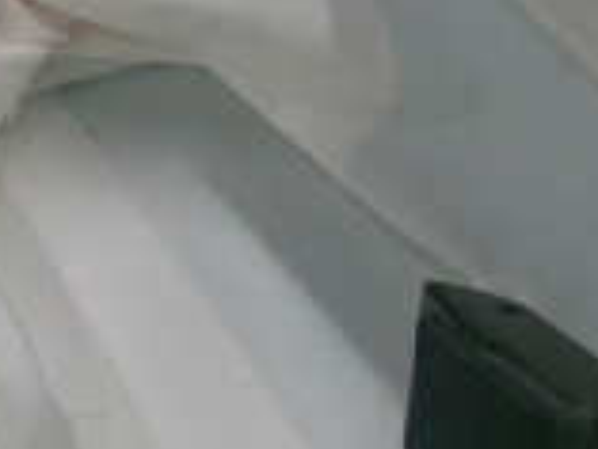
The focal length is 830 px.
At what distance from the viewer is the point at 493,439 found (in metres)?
0.089

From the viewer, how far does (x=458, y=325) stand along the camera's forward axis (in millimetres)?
97

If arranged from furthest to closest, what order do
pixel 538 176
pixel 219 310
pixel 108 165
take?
pixel 108 165 > pixel 219 310 > pixel 538 176

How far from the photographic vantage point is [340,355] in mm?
257

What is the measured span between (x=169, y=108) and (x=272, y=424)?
12.3cm

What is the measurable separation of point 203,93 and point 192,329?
9.6 cm

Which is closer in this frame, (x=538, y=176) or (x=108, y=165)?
(x=538, y=176)

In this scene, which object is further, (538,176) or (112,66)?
(112,66)

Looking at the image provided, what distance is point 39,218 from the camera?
265 mm

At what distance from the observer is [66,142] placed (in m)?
0.284

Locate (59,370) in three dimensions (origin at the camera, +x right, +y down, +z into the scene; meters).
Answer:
(-0.071, 0.043, 0.236)

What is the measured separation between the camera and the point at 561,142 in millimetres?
219

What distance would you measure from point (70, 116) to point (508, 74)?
0.482ft

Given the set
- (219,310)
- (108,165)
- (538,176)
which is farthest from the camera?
(108,165)

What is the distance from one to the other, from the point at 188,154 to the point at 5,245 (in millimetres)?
72

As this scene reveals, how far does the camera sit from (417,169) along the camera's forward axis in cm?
24.4

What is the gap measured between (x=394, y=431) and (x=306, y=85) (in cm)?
10.2

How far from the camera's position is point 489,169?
23.5cm

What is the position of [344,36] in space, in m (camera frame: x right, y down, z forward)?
(0.010, -0.048, 0.226)

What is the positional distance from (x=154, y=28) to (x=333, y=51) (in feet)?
0.160

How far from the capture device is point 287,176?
0.290m

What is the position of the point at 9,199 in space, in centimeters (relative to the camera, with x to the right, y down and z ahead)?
(-9.6, -0.9, 26.7)
